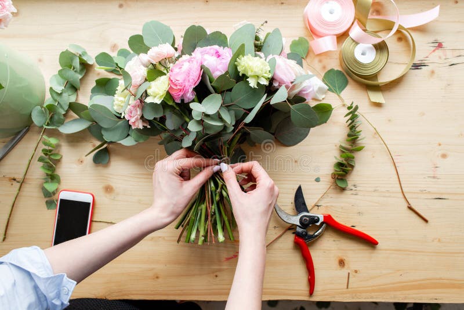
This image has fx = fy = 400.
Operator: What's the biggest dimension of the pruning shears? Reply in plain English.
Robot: Looks like 192 mm.
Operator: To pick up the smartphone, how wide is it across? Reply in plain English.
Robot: About 69 mm.
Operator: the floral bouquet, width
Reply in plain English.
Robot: It measures about 425 mm.
